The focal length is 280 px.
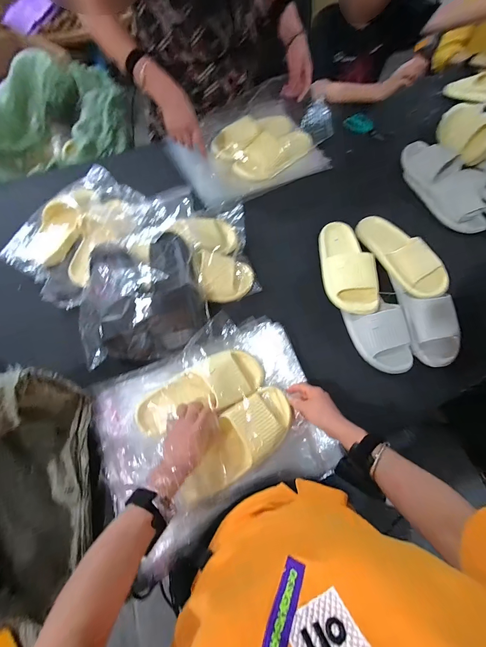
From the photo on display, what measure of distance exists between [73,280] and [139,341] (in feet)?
0.756

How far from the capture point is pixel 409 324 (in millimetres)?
634

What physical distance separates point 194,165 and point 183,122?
0.337ft

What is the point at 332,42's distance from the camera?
121.9 cm

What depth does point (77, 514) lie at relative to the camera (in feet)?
1.556

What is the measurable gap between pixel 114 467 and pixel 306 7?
2.106 m

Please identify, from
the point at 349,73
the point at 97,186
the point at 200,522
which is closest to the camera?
the point at 200,522

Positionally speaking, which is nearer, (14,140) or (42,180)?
(42,180)

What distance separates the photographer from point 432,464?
2.919ft

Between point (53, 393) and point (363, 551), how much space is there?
0.466m

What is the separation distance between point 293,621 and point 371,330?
526 mm

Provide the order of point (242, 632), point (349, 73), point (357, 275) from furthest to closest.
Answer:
1. point (349, 73)
2. point (357, 275)
3. point (242, 632)

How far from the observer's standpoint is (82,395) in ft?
1.665

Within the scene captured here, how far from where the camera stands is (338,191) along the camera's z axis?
1.011m

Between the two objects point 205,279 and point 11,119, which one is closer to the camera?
point 205,279

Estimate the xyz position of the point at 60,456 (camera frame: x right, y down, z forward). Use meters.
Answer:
(-0.323, 0.236, 0.504)

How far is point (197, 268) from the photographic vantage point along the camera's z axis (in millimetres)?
615

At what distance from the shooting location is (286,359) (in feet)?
1.936

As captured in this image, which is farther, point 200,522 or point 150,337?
point 150,337

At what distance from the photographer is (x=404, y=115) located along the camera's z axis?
1118mm

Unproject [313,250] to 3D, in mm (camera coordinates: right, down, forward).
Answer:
(184, -190, 742)

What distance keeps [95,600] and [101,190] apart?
2.511 ft

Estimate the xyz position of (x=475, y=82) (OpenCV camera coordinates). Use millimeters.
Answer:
(864, -897, 1058)
